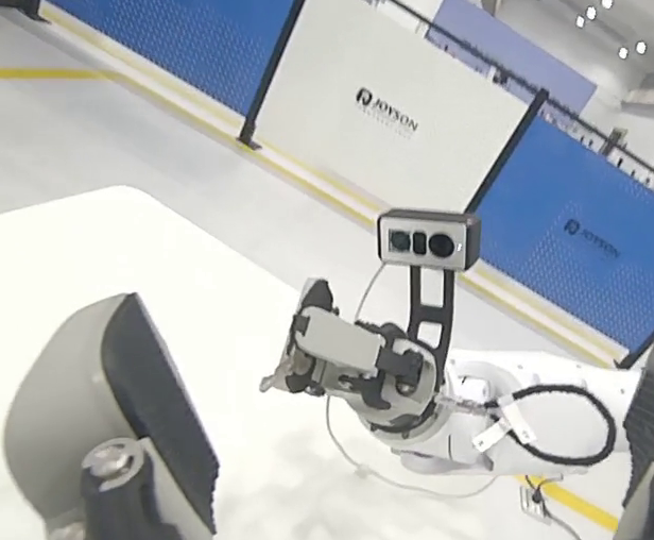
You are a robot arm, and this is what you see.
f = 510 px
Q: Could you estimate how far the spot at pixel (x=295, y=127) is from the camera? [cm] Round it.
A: It's 330 centimeters away.
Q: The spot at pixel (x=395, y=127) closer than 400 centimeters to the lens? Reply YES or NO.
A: YES
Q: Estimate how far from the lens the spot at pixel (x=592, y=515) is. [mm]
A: I'd estimate 1817 millimeters.
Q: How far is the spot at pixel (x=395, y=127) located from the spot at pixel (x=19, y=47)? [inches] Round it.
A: Approximately 80 inches.
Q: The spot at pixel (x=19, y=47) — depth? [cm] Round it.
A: 299 centimeters from the camera.
